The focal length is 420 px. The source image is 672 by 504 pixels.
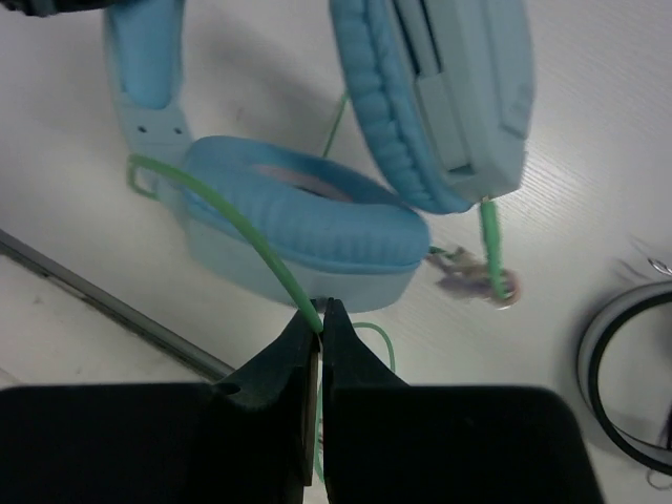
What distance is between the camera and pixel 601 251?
13.29 inches

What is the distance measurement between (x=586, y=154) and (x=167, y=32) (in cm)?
31.4

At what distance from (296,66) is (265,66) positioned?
0.025m

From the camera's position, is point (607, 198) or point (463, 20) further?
point (607, 198)

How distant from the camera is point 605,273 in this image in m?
0.339

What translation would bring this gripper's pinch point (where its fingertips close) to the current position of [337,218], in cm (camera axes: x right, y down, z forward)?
(0.5, -3.3, 0.4)

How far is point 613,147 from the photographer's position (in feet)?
1.085

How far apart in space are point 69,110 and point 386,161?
12.38 inches

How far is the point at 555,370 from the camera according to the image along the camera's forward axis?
34.6 centimetres

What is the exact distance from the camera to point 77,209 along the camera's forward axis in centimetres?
34.6

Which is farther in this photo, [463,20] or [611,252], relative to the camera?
[611,252]

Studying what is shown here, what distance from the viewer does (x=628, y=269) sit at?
0.338m

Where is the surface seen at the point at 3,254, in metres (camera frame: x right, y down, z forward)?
(-0.285, 0.000, 0.349)

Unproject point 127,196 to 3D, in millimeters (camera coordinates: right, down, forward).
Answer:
(-176, -49, 344)

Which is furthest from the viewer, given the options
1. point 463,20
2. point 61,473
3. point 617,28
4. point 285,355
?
point 617,28

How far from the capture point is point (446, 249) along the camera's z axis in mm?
341

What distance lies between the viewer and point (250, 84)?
334mm

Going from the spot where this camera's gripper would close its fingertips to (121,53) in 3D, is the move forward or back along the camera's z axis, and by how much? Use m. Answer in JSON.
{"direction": "forward", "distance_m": 0.049}

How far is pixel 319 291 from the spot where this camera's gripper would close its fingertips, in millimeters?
11

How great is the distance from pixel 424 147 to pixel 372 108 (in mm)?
24

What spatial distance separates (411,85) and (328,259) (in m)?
0.066

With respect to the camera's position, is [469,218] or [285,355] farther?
[469,218]

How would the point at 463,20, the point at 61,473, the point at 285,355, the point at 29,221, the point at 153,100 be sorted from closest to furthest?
the point at 61,473, the point at 285,355, the point at 463,20, the point at 153,100, the point at 29,221

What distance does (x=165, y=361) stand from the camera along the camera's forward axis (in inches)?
13.87

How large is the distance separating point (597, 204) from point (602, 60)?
4.47 inches

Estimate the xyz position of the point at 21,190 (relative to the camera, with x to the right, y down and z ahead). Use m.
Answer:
(-0.267, -0.054, 0.346)

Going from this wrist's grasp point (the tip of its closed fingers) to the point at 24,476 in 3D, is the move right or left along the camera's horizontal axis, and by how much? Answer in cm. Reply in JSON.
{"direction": "left", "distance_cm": 1.7}
